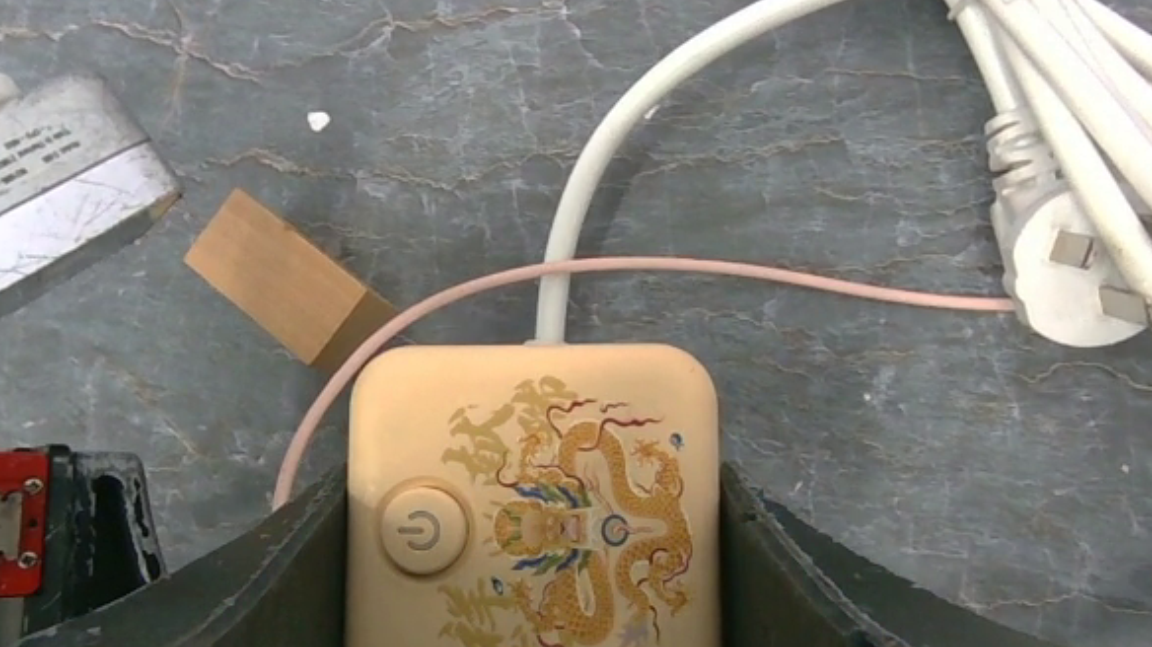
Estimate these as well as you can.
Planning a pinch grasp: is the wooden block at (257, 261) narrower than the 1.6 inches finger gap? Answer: Yes.
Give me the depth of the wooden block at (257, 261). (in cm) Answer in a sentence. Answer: The distance between the lens and the wooden block at (257, 261) is 22.2 centimetres.
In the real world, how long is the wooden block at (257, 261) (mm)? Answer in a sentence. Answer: The physical length of the wooden block at (257, 261) comes to roughly 52 millimetres.
